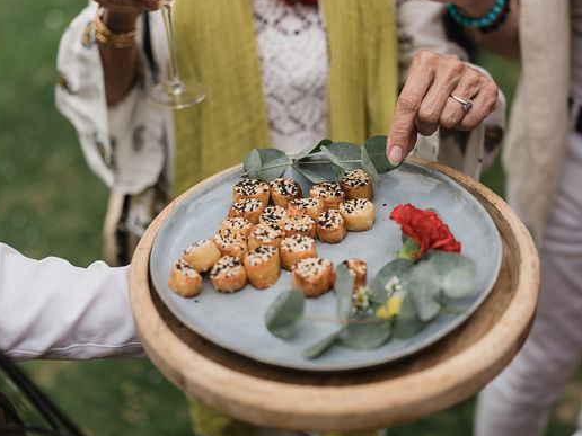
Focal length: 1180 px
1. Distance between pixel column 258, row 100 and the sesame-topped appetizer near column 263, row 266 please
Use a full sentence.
From pixel column 258, row 100 to the sesame-topped appetizer near column 263, row 266 it is 0.430 metres.
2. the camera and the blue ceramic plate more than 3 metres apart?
No.
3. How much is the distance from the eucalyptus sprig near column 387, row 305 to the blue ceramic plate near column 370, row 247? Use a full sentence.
The direct distance between the eucalyptus sprig near column 387, row 305 and the blue ceramic plate near column 370, row 247 works out to 0.105 metres.
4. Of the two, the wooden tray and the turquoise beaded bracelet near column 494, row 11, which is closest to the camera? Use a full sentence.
Between the wooden tray and the turquoise beaded bracelet near column 494, row 11, the one that comes first in depth is the wooden tray.
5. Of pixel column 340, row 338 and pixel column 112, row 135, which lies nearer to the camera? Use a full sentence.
Of pixel column 340, row 338 and pixel column 112, row 135, nearest the camera position is pixel column 340, row 338.
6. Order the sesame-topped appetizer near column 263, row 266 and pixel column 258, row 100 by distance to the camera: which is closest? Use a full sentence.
Of the sesame-topped appetizer near column 263, row 266 and pixel column 258, row 100, the shallower in depth is the sesame-topped appetizer near column 263, row 266.
